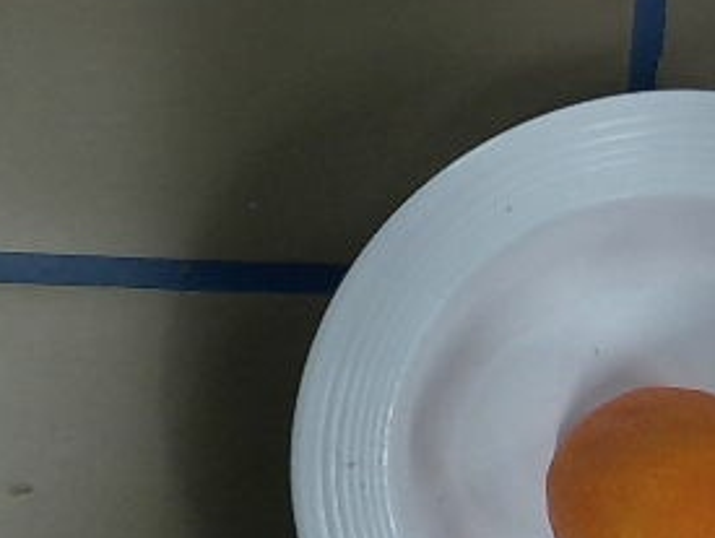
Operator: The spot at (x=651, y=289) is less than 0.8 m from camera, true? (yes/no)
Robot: yes
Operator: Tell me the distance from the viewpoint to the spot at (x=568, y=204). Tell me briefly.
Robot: Somewhere near 0.358 m.
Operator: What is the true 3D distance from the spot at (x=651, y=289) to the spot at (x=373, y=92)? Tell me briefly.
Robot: Best guess: 0.106 m.
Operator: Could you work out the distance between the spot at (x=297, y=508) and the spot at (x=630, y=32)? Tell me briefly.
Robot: Straight line: 0.178 m.
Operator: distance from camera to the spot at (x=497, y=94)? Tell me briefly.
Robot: It's 0.379 m away.
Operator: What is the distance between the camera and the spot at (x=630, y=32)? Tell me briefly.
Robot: I'd say 0.380 m.
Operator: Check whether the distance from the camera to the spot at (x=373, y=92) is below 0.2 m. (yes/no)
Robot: no
